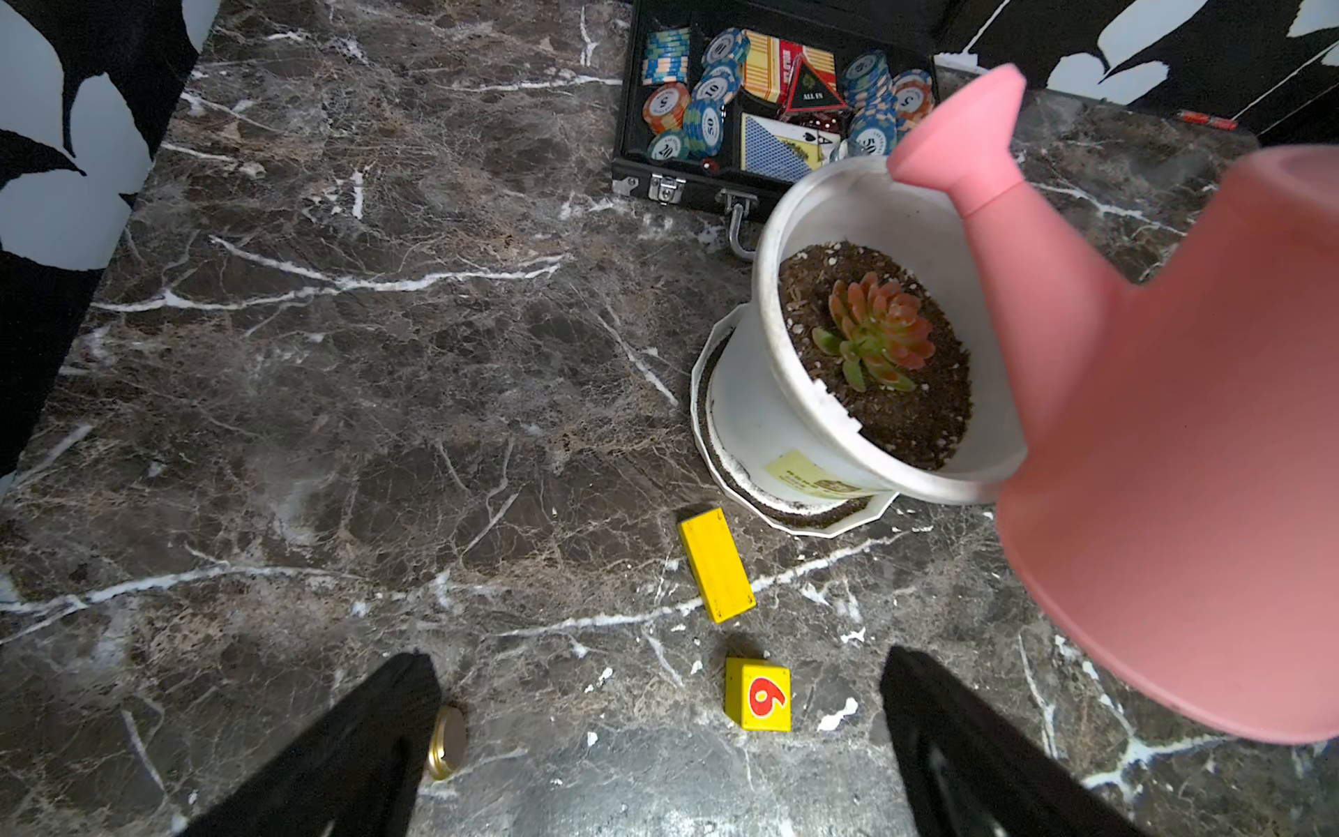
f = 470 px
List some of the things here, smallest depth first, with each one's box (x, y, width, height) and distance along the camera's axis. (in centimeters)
gold round metal object: [426, 706, 41, 75]; 23.0 cm
succulent plant: [812, 271, 123, 122]; 24.4 cm
white flower pot: [694, 157, 332, 379]; 24.8 cm
yellow rectangular block: [725, 658, 67, 74]; 25.7 cm
yellow rectangular block: [679, 508, 77, 116]; 28.9 cm
poker chip: [683, 99, 41, 59]; 37.3 cm
poker chip: [647, 130, 42, 30]; 37.5 cm
poker chip: [642, 82, 48, 52]; 37.7 cm
poker chip: [692, 75, 38, 30]; 39.4 cm
poker chip: [849, 110, 57, 46]; 40.4 cm
poker chip: [702, 27, 48, 41]; 41.0 cm
poker chip: [891, 70, 44, 54]; 43.2 cm

